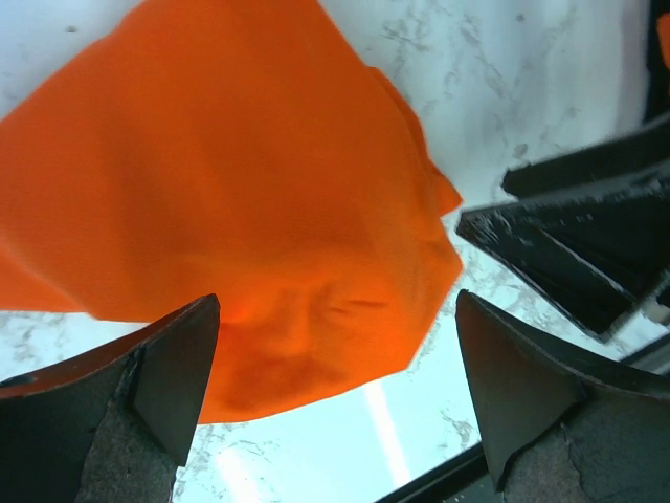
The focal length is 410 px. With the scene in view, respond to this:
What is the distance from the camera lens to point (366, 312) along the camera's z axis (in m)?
0.200

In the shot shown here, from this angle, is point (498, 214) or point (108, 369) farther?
point (498, 214)

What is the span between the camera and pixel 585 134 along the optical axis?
29.7 cm

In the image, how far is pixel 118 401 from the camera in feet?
0.266

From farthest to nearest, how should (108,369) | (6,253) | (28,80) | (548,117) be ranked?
1. (548,117)
2. (28,80)
3. (6,253)
4. (108,369)

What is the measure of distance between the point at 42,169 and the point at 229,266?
0.082 meters

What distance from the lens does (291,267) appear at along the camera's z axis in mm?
189

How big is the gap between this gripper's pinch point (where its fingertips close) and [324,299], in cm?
4.9

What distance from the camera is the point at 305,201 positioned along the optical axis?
184 millimetres

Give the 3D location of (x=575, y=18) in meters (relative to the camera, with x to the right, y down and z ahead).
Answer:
(0.155, -0.155, 0.268)

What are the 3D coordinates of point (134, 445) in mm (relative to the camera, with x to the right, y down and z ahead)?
(-44, 41, 87)

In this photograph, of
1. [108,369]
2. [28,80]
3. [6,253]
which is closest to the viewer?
[108,369]

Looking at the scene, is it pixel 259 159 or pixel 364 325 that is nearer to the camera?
pixel 259 159

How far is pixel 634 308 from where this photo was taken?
0.509 feet

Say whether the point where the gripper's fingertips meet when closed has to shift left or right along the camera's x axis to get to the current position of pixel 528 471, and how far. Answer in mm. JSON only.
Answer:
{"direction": "right", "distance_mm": 44}

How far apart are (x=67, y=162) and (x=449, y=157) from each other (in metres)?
0.207

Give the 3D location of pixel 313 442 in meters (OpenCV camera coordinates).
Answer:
(-0.019, 0.132, 0.286)

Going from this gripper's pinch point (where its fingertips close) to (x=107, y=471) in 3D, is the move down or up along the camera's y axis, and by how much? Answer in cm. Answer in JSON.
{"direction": "down", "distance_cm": 2.3}

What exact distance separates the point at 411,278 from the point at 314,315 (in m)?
0.052

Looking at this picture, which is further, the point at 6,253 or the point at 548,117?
the point at 548,117

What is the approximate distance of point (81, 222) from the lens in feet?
0.551

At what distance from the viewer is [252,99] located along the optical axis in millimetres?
175

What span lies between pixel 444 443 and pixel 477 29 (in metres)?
0.302

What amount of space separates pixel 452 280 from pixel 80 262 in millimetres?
192

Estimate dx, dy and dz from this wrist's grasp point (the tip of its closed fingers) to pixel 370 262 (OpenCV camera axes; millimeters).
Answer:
(15, -14, 40)

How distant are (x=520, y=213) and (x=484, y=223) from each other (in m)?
0.017

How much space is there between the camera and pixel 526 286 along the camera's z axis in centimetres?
31.6
